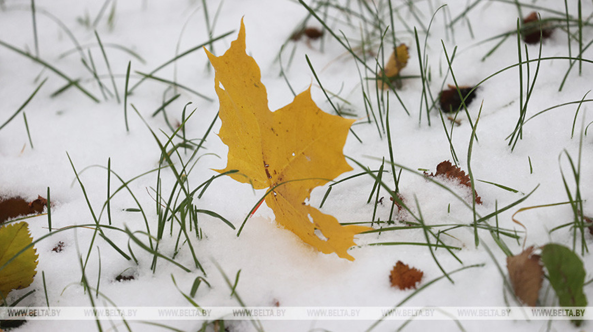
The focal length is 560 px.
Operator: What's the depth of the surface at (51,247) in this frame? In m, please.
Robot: 0.337 m
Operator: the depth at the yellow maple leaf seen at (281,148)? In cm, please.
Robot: 30.1 cm
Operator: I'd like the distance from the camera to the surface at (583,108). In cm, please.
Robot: 37.4 cm
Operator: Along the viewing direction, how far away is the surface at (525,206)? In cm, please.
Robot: 32.5 cm
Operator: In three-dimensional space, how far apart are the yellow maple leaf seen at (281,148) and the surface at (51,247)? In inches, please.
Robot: 6.1 in
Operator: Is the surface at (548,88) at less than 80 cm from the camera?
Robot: yes
